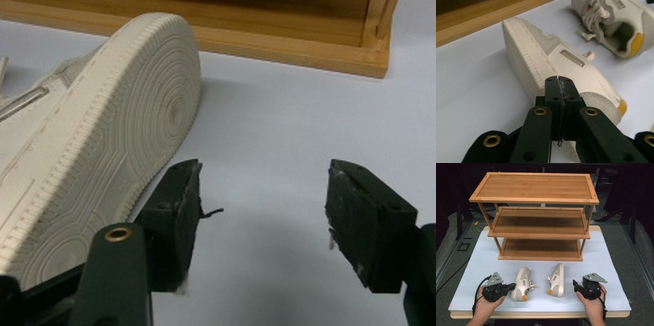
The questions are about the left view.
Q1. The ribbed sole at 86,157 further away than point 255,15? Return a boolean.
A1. False

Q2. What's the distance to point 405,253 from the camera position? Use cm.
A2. 6.7 centimetres

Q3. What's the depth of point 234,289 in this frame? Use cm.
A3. 13.6 centimetres

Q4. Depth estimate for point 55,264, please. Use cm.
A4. 11.5 centimetres

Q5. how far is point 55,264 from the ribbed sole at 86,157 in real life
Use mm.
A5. 42 millimetres

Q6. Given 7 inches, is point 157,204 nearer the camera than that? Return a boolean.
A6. True

